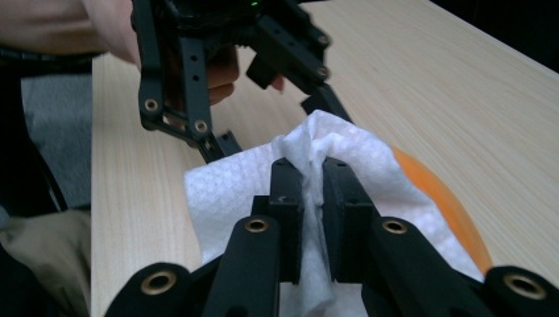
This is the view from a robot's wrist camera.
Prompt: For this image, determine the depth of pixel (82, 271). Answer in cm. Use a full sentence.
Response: In this image, the depth of pixel (82, 271) is roughly 28.2 cm.

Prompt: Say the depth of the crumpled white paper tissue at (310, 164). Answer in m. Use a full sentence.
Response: The distance between the lens and the crumpled white paper tissue at (310, 164) is 0.100 m.

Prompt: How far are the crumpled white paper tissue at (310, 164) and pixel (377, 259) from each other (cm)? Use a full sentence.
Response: From the crumpled white paper tissue at (310, 164) to pixel (377, 259) it is 4.4 cm.

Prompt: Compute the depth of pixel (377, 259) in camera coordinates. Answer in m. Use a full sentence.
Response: The depth of pixel (377, 259) is 0.062 m.

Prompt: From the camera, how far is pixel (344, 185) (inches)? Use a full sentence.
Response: The camera is separated from pixel (344, 185) by 3.2 in.

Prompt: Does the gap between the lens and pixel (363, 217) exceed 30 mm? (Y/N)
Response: Y

